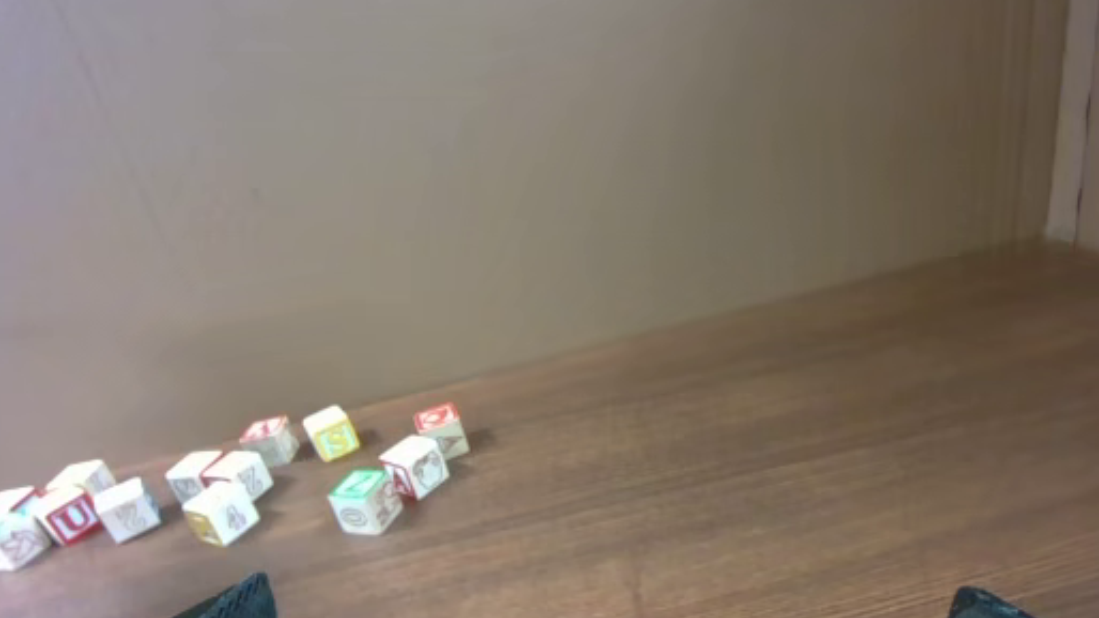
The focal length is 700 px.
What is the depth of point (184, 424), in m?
0.606
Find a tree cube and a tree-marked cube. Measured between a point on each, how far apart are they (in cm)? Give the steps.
Tree cube: pixel (366, 505), depth ≈ 43.0 cm
Tree-marked cube: pixel (219, 510), depth ≈ 46.2 cm
Gap in the image plane ≈ 11.1 cm
Depth gap = 46.2 - 43.0 = 3.2 cm
Total distance = √(gap in the image plane² + depth gap²) = √(11.1² + 3.2²) = 11.6 cm
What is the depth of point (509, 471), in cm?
47.4
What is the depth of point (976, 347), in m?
0.500
